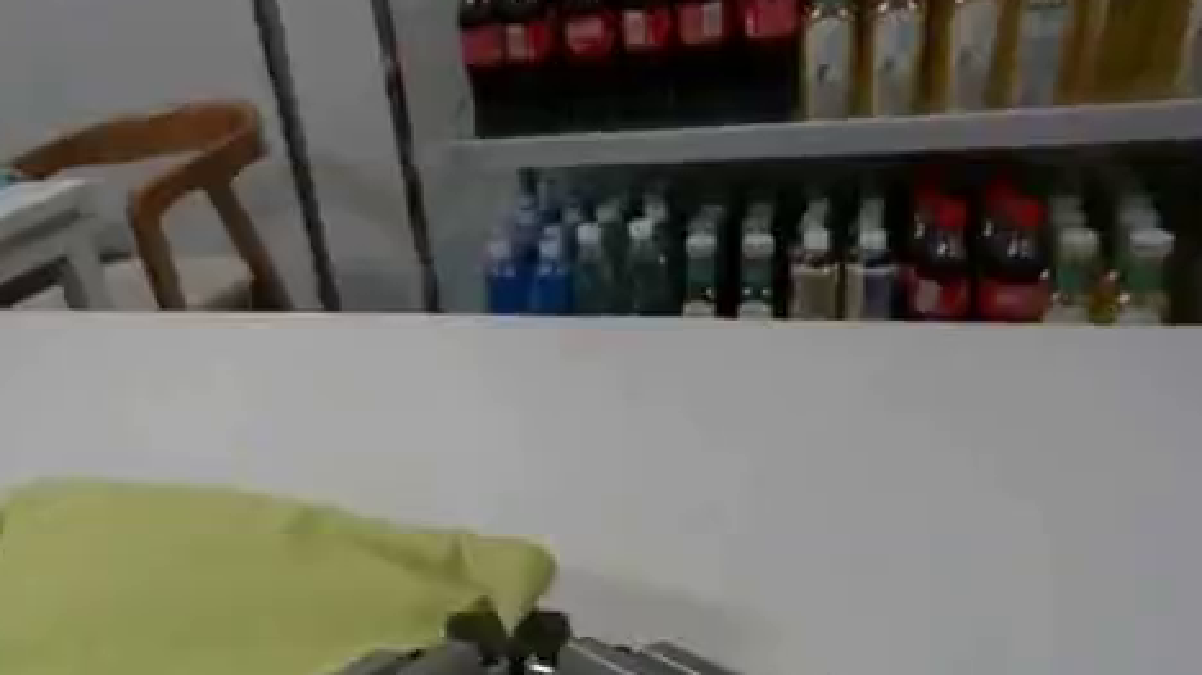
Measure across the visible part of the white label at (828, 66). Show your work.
Real span ≈ 10.6 cm
Endpoints: (828, 19), (828, 116)
Apparent span = 116 - 19 = 97 px
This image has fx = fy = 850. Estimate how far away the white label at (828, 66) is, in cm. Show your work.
Distance from the camera = focal length * real span / apparent span = 850 * 10.6 / 97 = 92.9 cm
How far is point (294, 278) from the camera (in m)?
2.151
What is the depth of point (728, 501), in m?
0.301
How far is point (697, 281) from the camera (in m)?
1.173
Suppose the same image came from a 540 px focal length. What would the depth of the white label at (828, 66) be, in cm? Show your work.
Distance from the camera = focal length * real span / apparent span = 540 * 10.6 / 97 = 59.0 cm
